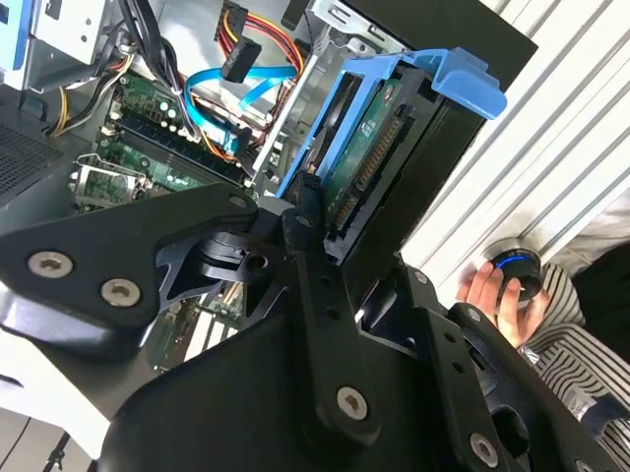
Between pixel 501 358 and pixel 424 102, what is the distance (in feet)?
0.238

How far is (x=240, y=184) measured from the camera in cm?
40.4

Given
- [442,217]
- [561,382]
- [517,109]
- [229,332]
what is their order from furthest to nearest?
[561,382] → [229,332] → [442,217] → [517,109]

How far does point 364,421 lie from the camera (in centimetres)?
6.2

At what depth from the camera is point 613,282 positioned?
0.705m

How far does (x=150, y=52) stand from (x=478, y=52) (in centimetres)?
22.1

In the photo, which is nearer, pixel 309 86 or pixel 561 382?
pixel 309 86

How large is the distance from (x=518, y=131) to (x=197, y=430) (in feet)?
1.471

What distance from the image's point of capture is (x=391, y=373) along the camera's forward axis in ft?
0.272

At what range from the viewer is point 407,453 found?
6.6cm

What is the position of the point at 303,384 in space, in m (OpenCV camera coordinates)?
(-0.002, 0.026, 0.066)

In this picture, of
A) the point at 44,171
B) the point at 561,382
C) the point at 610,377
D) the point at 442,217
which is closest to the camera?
the point at 44,171

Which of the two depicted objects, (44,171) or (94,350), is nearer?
(94,350)

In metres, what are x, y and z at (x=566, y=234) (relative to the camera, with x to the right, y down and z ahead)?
(0.313, 0.000, 0.478)

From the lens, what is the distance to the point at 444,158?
11.1 cm

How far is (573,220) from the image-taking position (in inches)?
18.40

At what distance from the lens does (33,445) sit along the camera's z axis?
50.33 inches

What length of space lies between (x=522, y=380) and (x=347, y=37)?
201 mm

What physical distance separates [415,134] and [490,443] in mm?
77

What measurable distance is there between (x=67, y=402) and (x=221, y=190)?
6.5 cm

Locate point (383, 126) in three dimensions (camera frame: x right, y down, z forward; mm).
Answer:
(21, -32, 117)

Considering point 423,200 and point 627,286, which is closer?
point 423,200

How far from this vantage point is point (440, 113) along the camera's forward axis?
0.106m
